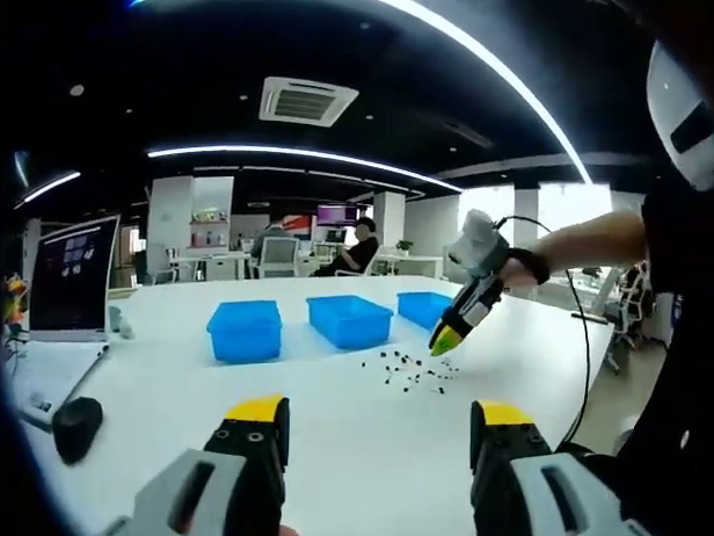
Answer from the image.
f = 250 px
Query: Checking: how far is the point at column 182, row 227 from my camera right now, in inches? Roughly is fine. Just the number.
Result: 144
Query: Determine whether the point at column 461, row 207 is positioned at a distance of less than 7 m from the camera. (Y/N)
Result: Y.
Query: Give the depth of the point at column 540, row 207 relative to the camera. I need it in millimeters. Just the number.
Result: 3610
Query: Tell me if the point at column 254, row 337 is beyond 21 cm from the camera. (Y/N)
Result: Y.
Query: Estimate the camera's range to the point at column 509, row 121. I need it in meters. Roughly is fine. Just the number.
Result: 2.21
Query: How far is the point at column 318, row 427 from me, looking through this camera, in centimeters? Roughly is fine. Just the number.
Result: 20
